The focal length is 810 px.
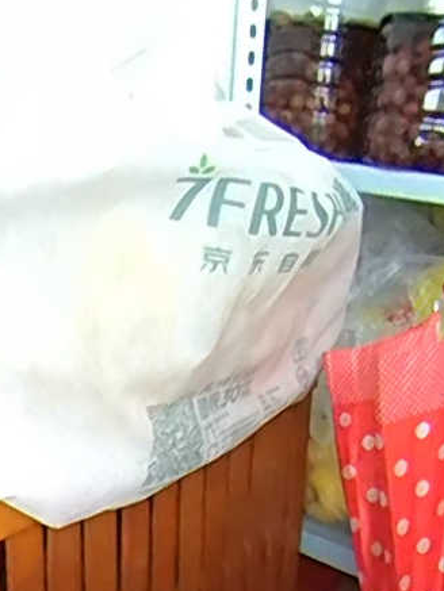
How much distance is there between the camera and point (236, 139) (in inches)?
25.50

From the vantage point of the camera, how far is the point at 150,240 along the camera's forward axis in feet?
1.62

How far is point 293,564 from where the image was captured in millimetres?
893

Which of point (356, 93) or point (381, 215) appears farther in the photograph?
point (381, 215)

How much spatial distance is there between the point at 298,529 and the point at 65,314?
0.52 m

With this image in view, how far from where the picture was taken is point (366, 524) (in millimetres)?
646

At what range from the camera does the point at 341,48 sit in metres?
0.88

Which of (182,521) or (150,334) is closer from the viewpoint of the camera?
(150,334)

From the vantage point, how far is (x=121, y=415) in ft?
1.61

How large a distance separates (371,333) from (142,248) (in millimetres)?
574

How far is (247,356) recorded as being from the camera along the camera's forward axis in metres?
0.60

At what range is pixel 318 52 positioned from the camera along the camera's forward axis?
2.762ft

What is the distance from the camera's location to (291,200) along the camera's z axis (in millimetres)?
526

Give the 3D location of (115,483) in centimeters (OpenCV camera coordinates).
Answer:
(-6.9, 12.1, 51.2)

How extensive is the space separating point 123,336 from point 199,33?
0.51 m

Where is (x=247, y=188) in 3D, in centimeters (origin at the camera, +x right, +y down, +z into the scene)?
(1.5, -6.4, 50.0)

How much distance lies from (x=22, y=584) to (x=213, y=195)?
0.29 m

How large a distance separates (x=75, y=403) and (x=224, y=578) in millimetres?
357

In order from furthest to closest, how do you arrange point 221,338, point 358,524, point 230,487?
point 230,487, point 358,524, point 221,338

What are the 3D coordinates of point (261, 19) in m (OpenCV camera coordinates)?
(0.041, -0.276, 0.853)

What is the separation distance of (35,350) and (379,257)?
674 millimetres

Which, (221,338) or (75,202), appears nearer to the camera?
(75,202)

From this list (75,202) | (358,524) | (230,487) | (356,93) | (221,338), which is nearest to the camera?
(75,202)
